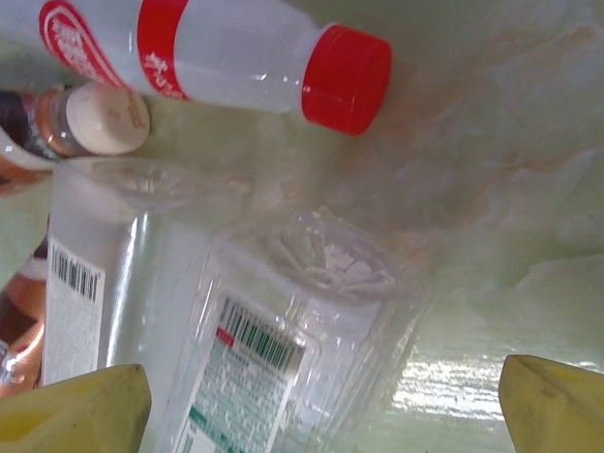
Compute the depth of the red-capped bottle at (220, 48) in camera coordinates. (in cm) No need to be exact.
12 centimetres

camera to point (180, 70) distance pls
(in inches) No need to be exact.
5 inches

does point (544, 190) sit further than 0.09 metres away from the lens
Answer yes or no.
yes

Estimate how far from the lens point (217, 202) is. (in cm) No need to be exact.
18 centimetres

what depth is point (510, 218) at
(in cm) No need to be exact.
12 centimetres

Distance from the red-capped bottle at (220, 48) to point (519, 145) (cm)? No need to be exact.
9 centimetres

